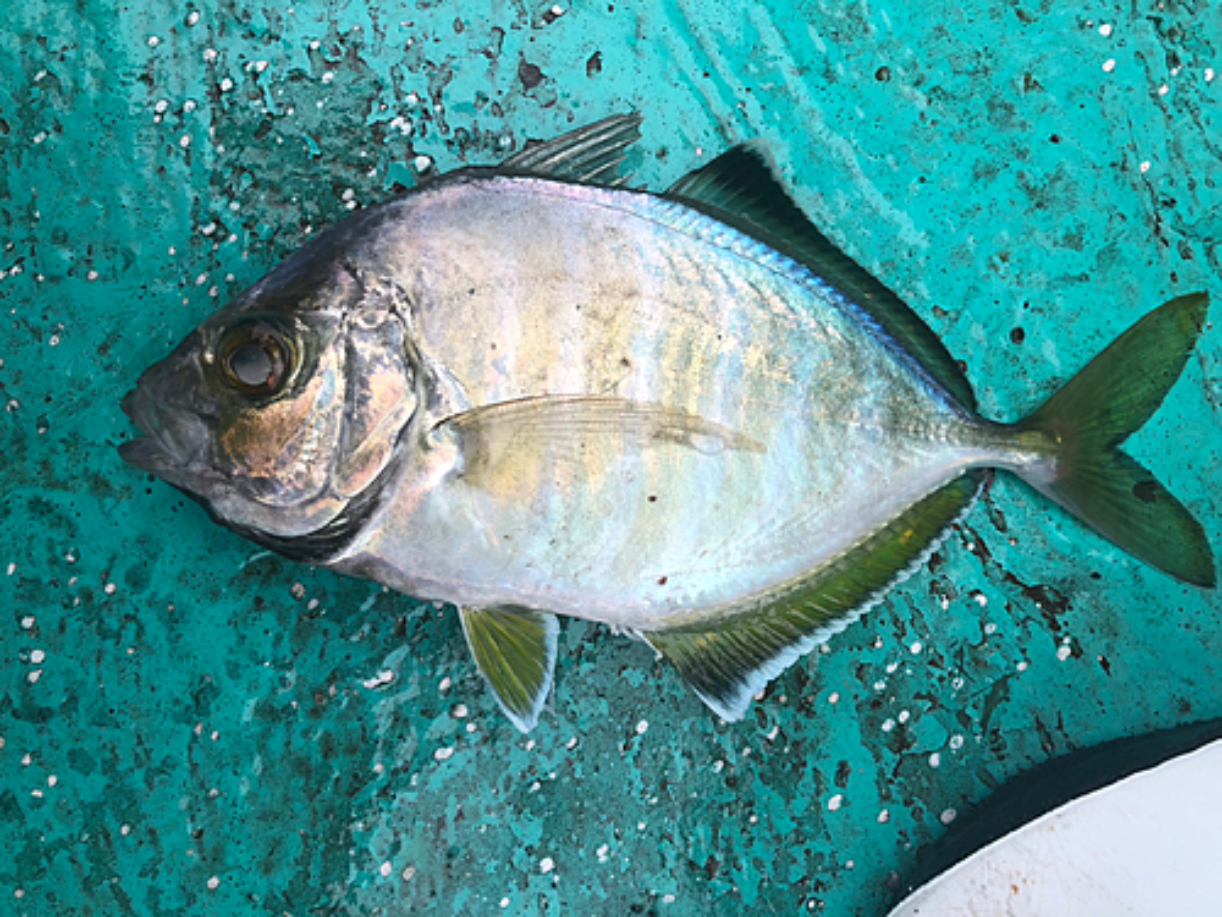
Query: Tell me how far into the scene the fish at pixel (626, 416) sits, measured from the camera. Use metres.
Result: 0.281
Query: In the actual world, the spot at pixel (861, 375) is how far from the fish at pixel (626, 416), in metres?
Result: 0.065
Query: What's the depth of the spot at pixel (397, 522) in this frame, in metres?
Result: 0.278
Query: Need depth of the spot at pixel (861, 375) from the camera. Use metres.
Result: 0.296
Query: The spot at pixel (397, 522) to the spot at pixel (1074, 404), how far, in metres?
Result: 0.189
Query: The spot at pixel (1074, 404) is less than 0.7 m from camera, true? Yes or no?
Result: yes
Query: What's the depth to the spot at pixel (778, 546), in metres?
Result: 0.299
